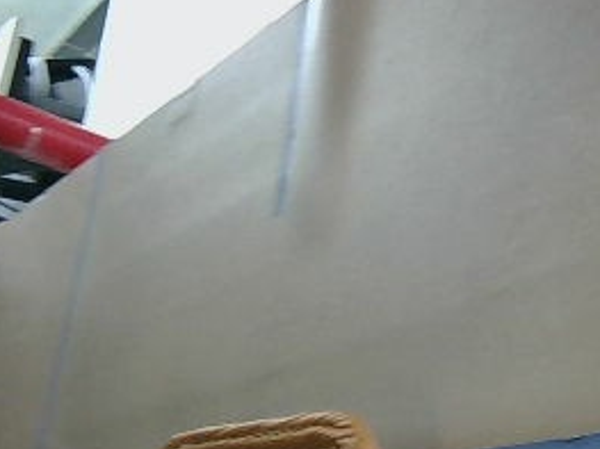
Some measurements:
[INFO] depth of the spot at [288, 363]: 71.3 centimeters
[INFO] the spot at [272, 192] vs the spot at [427, 23] farther: The spot at [272, 192]
[INFO] sensor-to-spot at [233, 395] distance: 76.4 centimeters
[INFO] farther from lens, the spot at [119, 165] or the spot at [407, 62]: The spot at [119, 165]
[INFO] distance the spot at [288, 363] to the spot at [233, 395]: 7.1 centimeters
[INFO] the spot at [370, 133] z distance from camera: 71.9 centimeters
[INFO] distance from the spot at [119, 165] to the spot at [407, 62]: 50.0 centimeters
